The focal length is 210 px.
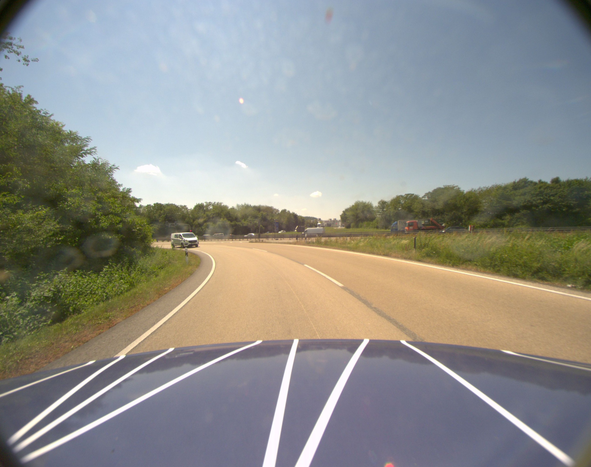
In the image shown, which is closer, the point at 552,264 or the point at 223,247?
the point at 552,264

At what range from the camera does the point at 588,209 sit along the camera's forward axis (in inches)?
1869

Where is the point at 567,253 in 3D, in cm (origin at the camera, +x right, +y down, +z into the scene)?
(929, 60, 711)

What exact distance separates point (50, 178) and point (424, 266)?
15.6m

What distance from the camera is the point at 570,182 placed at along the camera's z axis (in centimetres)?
5013

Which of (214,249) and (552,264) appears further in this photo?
(214,249)

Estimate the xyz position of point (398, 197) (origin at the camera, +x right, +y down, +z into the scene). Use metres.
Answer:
(39.17, -14.69, 79.47)

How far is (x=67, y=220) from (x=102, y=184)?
122 inches

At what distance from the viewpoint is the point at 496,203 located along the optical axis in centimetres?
5711

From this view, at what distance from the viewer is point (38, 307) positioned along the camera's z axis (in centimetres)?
479

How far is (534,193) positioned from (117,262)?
261 ft

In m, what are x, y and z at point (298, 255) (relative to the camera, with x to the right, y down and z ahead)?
(0.13, 1.33, 14.03)

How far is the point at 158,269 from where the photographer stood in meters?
9.75

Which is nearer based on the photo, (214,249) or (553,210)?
(214,249)

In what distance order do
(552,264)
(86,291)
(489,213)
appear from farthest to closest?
1. (489,213)
2. (86,291)
3. (552,264)

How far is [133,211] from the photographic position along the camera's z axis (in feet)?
38.9

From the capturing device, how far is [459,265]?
7.33m

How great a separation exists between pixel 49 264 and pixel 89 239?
1.30 m

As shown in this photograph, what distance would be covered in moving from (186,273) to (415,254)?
36.1ft

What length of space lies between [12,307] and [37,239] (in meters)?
2.59

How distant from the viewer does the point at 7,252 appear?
17.7 ft

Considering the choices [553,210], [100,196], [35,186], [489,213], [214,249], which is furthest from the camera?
[489,213]

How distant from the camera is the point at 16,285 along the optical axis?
16.2ft
